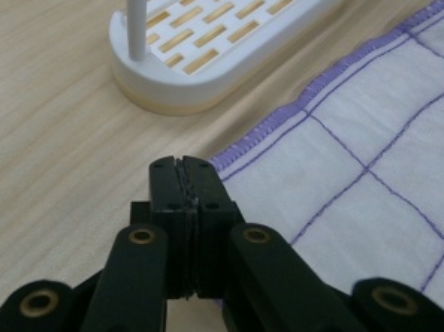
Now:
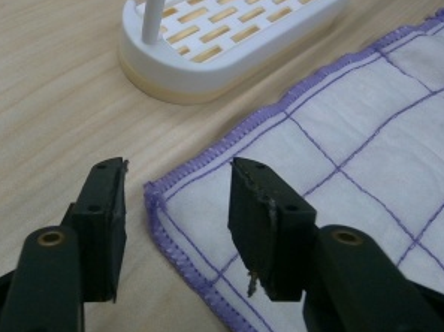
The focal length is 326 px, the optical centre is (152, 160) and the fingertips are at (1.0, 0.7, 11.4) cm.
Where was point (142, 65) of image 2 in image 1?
[132, 81]
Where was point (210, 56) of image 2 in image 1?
[205, 61]
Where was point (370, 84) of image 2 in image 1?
[397, 72]
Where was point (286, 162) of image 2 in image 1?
[312, 164]
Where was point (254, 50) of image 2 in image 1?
[254, 50]
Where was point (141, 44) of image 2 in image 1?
[128, 61]
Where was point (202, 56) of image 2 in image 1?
[197, 62]
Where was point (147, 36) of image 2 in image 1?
[133, 53]
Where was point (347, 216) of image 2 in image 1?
[378, 222]
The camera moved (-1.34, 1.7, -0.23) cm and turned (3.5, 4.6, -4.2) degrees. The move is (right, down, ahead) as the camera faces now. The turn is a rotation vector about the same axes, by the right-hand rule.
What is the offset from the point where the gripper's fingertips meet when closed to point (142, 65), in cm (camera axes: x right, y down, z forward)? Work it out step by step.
Same point in image 1: (132, 81)
Lens distortion: small
With the camera's turn undone = (132, 81) rotated by (-3.5, -4.6, 4.2) degrees = (111, 99)
Parallax in y = 99 − 65 = 34 px
Pixels from centre = 99 − 160 = -61 px
Depth = (focal length × move down − pixels from centre × move ahead) / parallax = (326 × 1.7 − (-61) × (-0.23)) / 34 = (554.2 − 14.03) / 34 = 540.17 / 34 = 15.9 cm
Right of the camera = (x − centre x) × depth / focal length = (142 − 152) × 15.9 / 326 = -0.5 cm
Down from the camera = (y − centre y) × depth / focal length = (65 − 160) × 15.9 / 326 = -4.6 cm
Offset = (right, down, depth) − fingertips = (-0.5, -4.6, 15.9) − (1.0, 0.7, 11.4) = (-1.5, -5.3, 4.5) cm
Would closing now pinch that exact spot? no
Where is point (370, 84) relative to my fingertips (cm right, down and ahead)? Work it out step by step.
Same point in image 1: (397, 72)
Lens distortion: small
With the camera's turn undone = (397, 72) rotated by (-3.5, -4.6, 4.2) degrees = (360, 113)
Parallax in y = 113 − 84 = 29 px
Pixels from centre = 113 − 160 = -47 px
Depth = (focal length × move down − pixels from centre × move ahead) / parallax = (326 × 1.7 − (-47) × (-0.23)) / 29 = (554.2 − 10.81) / 29 = 543.39 / 29 = 18.7 cm
Right of the camera = (x − centre x) × depth / focal length = (370 − 152) × 18.7 / 326 = 12.5 cm
Down from the camera = (y − centre y) × depth / focal length = (84 − 160) × 18.7 / 326 = -4.4 cm
Offset = (right, down, depth) − fingertips = (12.5, -4.4, 18.7) − (1.0, 0.7, 11.4) = (11.5, -5.1, 7.3) cm
Would closing now pinch that exact spot? no
